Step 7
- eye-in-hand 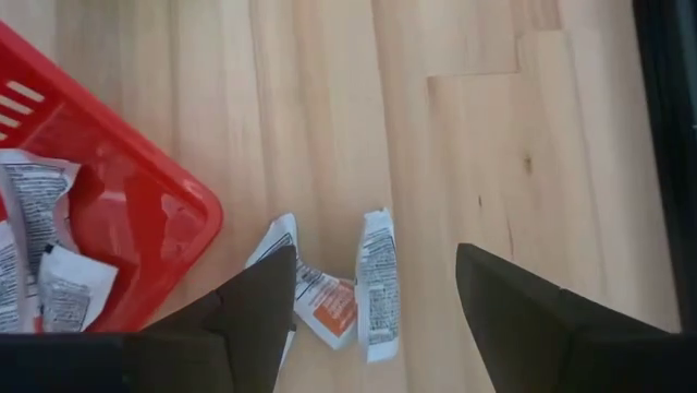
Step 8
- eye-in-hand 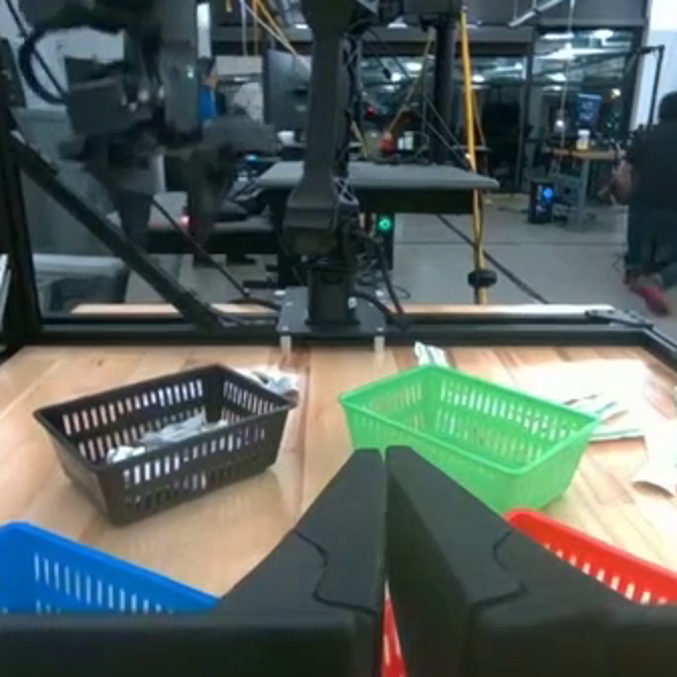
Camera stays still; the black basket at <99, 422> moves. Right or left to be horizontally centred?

right

